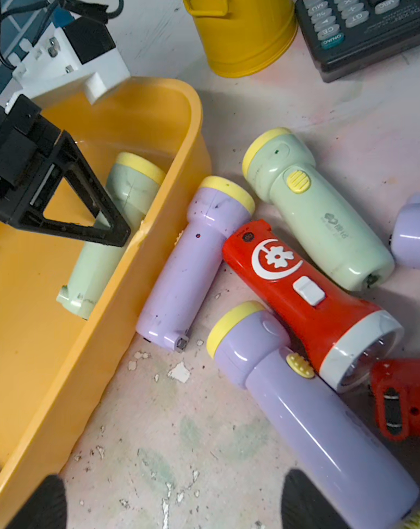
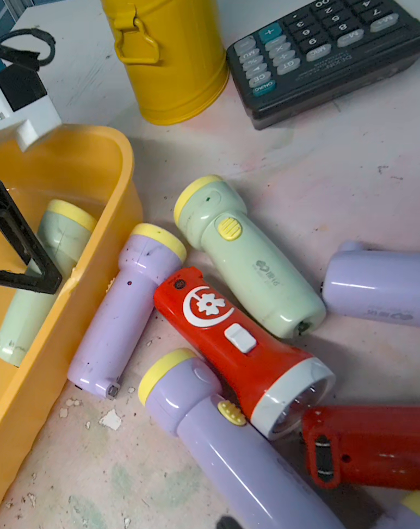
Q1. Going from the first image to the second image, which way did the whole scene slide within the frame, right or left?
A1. left

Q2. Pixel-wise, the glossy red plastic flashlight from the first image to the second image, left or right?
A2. left

